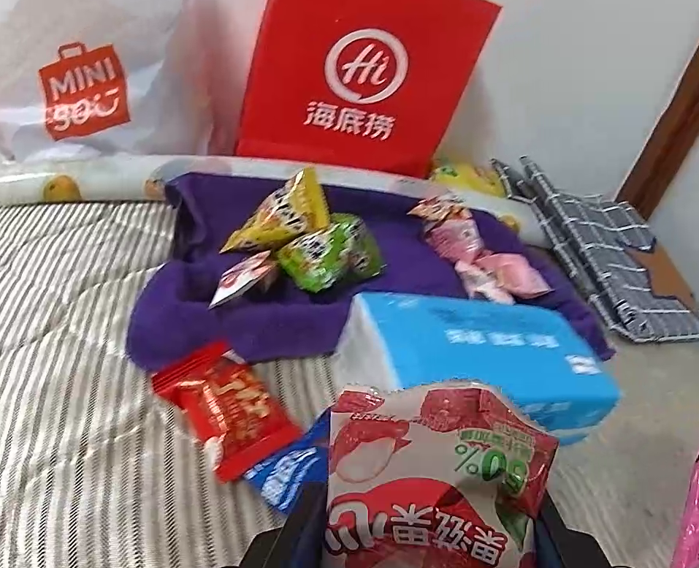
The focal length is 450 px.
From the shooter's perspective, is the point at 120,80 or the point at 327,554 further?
the point at 120,80

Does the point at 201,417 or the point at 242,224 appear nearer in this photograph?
the point at 201,417

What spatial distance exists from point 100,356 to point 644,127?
86.2cm

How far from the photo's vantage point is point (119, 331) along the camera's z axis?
0.261 metres

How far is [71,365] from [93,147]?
0.252m

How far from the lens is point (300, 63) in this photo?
1.407 ft

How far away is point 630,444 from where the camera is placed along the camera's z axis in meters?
0.276

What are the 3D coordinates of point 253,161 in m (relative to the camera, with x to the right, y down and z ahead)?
(-0.096, -0.122, 0.428)

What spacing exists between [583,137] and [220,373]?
70.3 centimetres

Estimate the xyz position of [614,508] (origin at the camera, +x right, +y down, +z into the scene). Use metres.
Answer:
(0.166, 0.137, 0.221)

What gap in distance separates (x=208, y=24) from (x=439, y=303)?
451 millimetres

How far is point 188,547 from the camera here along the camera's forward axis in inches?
6.24

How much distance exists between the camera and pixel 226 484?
0.191 meters

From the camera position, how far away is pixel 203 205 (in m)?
0.382

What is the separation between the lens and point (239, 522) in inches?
6.89

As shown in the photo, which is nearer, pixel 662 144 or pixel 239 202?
pixel 239 202

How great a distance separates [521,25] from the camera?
529 millimetres

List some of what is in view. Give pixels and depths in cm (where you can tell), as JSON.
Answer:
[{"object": "red bag", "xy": [366, 64], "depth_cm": 43.9}, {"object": "blue tissue pack", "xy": [483, 360], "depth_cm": 21.9}, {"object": "white bag", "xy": [85, 39]}, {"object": "white-and-red packet", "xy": [432, 514], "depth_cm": 8.2}, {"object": "purple towel", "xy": [190, 308], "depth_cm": 23.3}, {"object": "blue snack", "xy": [285, 472], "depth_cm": 18.9}]
